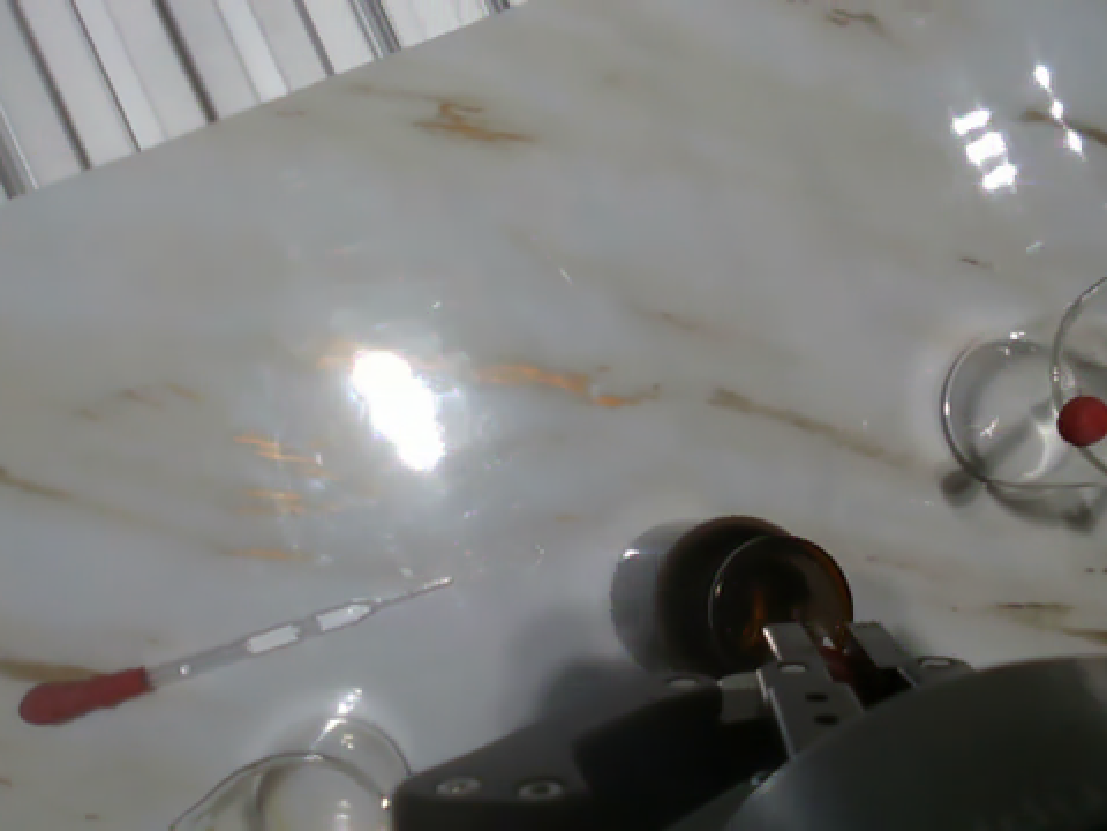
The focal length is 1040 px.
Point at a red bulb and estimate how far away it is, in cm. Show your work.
Pixel: (1087, 414)
Opposite edges: (1065, 440), (1104, 401)
Span in the image = √((1104 - 1065)² + (440 - 401)²) = 55 px
Physical span ≈ 1.5 cm
Distance from the camera = focal length · physical span / span in the image = 1040 · 1.5 / 55 = 28.4 cm
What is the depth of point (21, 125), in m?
0.370
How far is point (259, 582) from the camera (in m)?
0.368
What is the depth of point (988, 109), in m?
0.433
